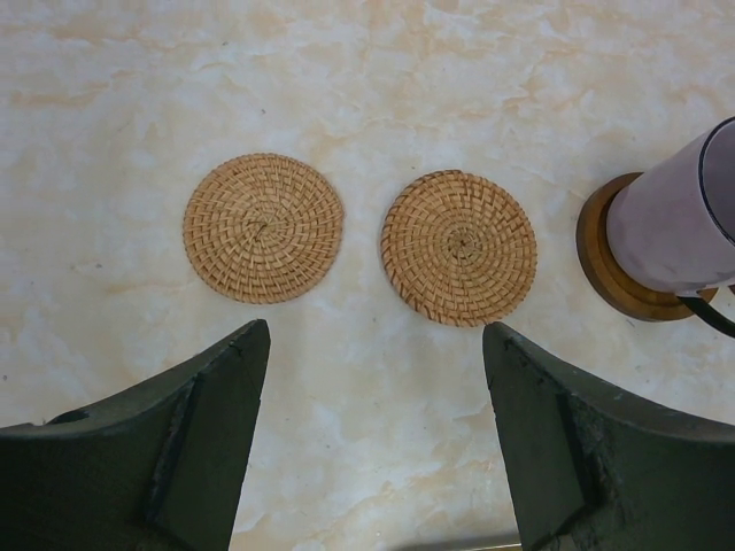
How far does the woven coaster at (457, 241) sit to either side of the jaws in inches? right 2.1 inches
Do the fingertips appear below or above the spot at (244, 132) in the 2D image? below
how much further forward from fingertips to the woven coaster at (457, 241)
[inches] approx. 5.1 inches
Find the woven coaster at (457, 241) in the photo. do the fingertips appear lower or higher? lower
